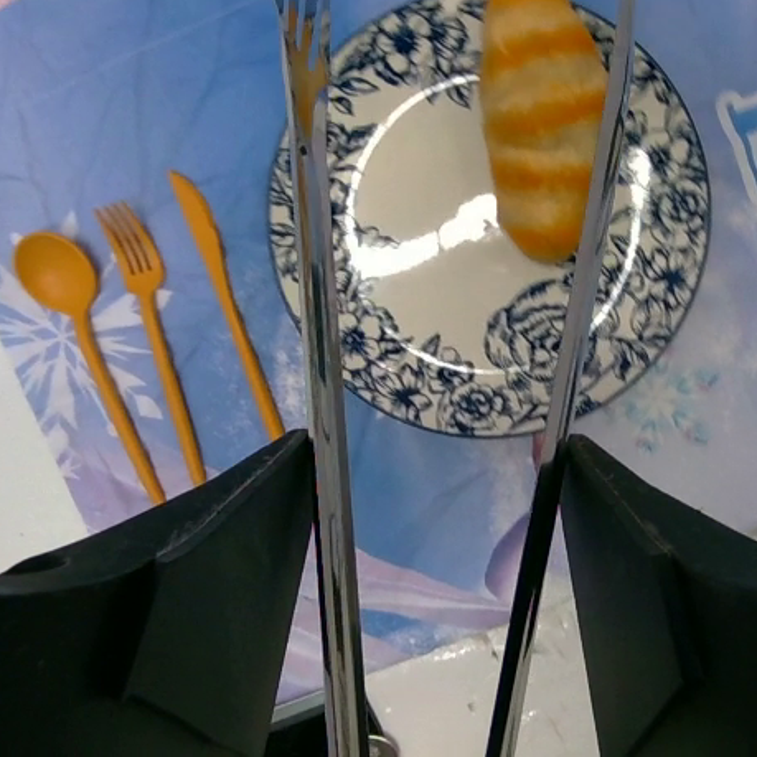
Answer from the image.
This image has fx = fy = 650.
**From the camera's view, the space between the orange spoon @ [53, 269] and the golden ridged roll @ [541, 65] lies on which side of the orange spoon @ [53, 269], right or left?**
right

**To centre the golden ridged roll @ [541, 65] in the next shot, should the wrist yaw right or left?**
right

**Right or left: which direction should I push the orange spoon @ [53, 269] to close its gap with the photo's centre line?**
right

